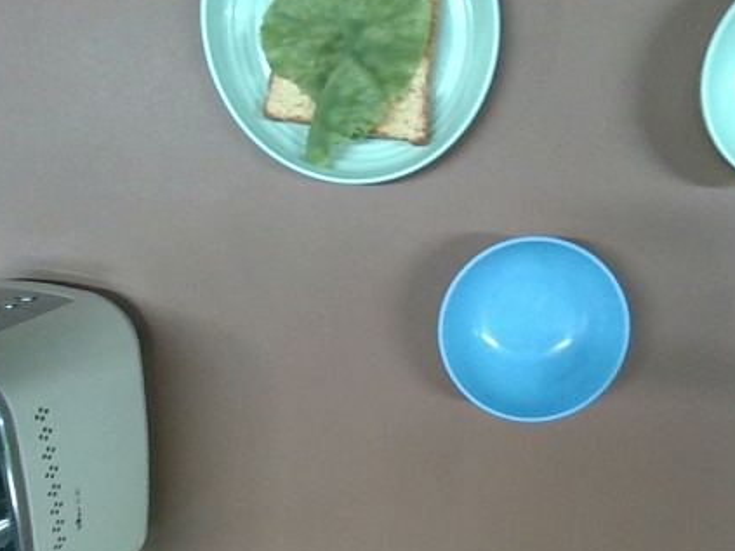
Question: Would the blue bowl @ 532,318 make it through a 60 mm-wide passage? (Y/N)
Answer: N

